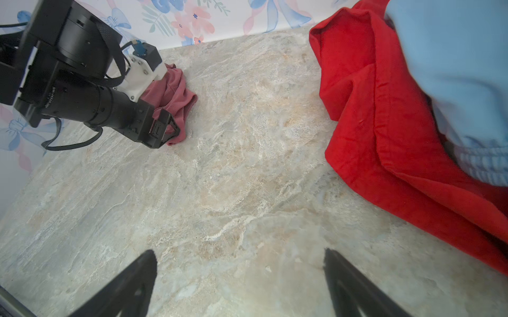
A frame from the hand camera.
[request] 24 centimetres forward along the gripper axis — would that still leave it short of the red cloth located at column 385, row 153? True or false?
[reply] False.
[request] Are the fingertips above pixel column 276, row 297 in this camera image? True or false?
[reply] True.
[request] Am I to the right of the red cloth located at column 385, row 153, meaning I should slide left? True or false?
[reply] False.
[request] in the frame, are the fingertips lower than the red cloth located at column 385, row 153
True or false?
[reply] True.
